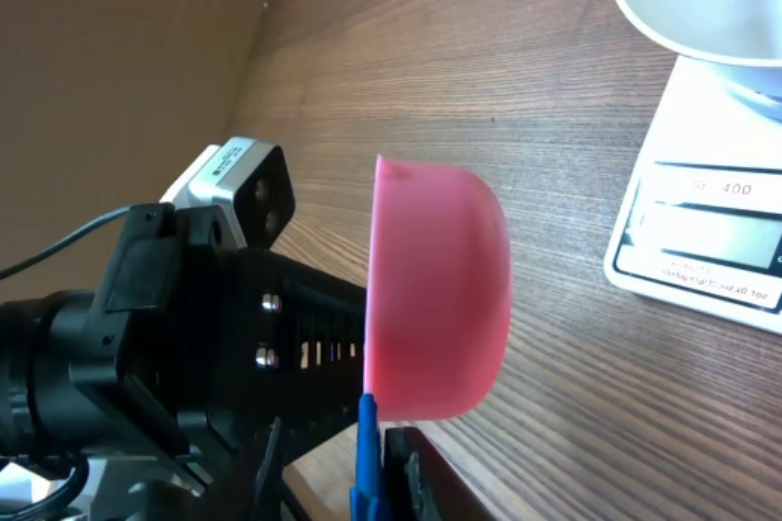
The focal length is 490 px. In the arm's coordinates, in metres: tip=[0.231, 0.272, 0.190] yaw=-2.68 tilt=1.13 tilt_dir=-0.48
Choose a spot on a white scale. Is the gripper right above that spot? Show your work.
White scale: pixel (717, 243)
Going straight down, the gripper lands at: (702, 462)
Offset right in the picture ≈ 0.033 m
Offset up in the picture ≈ 0.086 m
Picture right, in the arm's axes = (cos(yaw), sin(yaw)) = (cos(-2.68), sin(-2.68)) = (-0.895, -0.445)
Picture up, in the arm's axes = (-sin(yaw), cos(yaw)) = (0.445, -0.895)
Move = offset right * picture right + offset up * picture up = 0.033 * (-0.895, -0.445) + 0.086 * (0.445, -0.895) = (0.009, -0.092) m
Goal = tip + move = (0.231, 0.272) + (0.009, -0.092) = (0.240, 0.180) m
Length of the move = sqrt(0.009^2 + (-0.092)^2) = 0.092 m
Lined up (within 0.02 m)? 0.092 >= 0.02, so no
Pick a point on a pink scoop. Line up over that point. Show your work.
Pink scoop: pixel (440, 277)
Going straight down, the gripper lands at: (702, 462)
Offset right in the picture ≈ 0.012 m, after correcting for the viewing angle (in raw pixels, the point is left of the landing spot)
Offset up in the picture ≈ 0.036 m
Picture right, in the arm's axes = (cos(yaw), sin(yaw)) = (cos(-2.68), sin(-2.68)) = (-0.895, -0.445)
Picture up, in the arm's axes = (-sin(yaw), cos(yaw)) = (0.445, -0.895)
Move = offset right * picture right + offset up * picture up = 0.012 * (-0.895, -0.445) + 0.036 * (0.445, -0.895) = (0.005, -0.038) m
Goal = tip + move = (0.231, 0.272) + (0.005, -0.038) = (0.236, 0.234) m
Length of the move = sqrt(0.005^2 + (-0.038)^2) = 0.038 m
Lined up before moving (within 0.02 m)? 0.038 >= 0.02, so no
